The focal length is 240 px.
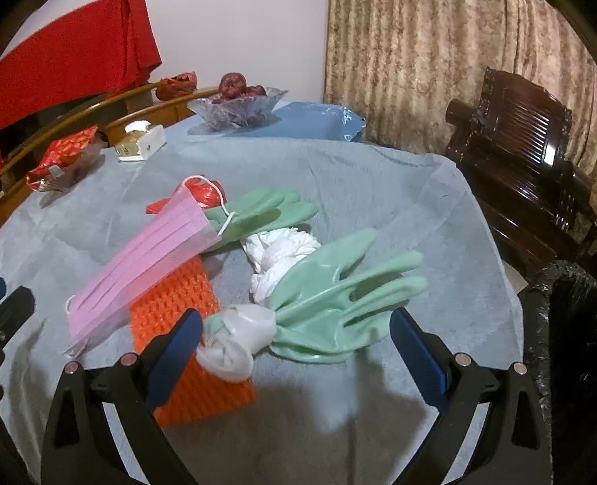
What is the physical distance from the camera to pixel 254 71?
1.504 meters

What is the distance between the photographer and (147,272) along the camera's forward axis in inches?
5.66

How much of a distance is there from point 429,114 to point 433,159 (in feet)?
5.668

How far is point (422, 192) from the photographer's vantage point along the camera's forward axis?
0.855ft

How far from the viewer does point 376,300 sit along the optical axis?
0.135 m

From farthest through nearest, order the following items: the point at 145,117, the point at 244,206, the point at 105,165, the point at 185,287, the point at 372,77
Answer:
1. the point at 372,77
2. the point at 145,117
3. the point at 105,165
4. the point at 244,206
5. the point at 185,287

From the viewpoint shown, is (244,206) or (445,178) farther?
(445,178)

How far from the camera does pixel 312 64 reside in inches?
70.77

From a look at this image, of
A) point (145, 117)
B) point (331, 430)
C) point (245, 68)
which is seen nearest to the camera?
point (331, 430)

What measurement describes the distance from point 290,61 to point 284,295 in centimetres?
222.7

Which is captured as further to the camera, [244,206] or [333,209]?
[333,209]

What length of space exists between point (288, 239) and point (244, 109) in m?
0.441

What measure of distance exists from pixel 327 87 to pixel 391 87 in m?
0.707

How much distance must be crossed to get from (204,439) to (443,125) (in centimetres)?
210.7

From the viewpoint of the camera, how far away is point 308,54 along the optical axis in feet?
5.565

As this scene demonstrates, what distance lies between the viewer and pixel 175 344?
0.259 ft

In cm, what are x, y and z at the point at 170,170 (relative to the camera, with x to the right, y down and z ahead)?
(-21.8, -12.5, 34.9)

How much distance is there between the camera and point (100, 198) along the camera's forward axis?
303 millimetres

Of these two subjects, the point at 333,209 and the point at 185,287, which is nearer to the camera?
the point at 185,287

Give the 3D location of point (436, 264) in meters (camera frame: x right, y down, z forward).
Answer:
(0.122, 0.019, 0.183)

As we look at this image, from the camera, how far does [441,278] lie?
0.563 ft

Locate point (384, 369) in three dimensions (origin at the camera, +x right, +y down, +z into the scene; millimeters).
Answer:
(53, 78, 123)

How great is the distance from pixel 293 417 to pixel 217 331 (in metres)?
0.064
